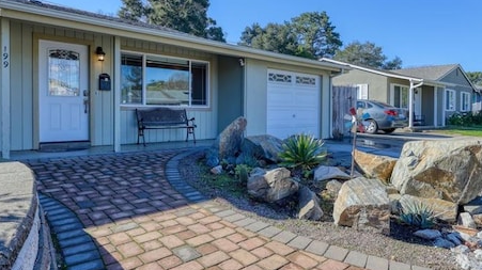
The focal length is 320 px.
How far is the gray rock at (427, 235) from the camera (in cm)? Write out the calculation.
Opposite edges: (412, 233), (442, 235)
True size ≈ 30.2 cm
Apparent size = √((442 − 412)² + (235 − 233)²) = 30 px
Distance = focal length × true size / apparent size = 320 × 30.2 / 30 = 322.1 cm
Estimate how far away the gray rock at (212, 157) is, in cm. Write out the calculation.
Opposite edges: (210, 146), (210, 168)
True size ≈ 37.5 cm
Apparent size = 168 − 146 = 22 px
Distance = focal length × true size / apparent size = 320 × 37.5 / 22 = 545.5 cm
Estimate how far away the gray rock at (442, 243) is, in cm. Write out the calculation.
Opposite edges: (432, 242), (455, 246)
True size ≈ 23.0 cm
Apparent size = √((455 − 432)² + (246 − 242)²) = 23 px
Distance = focal length × true size / apparent size = 320 × 23.0 / 23 = 320.0 cm
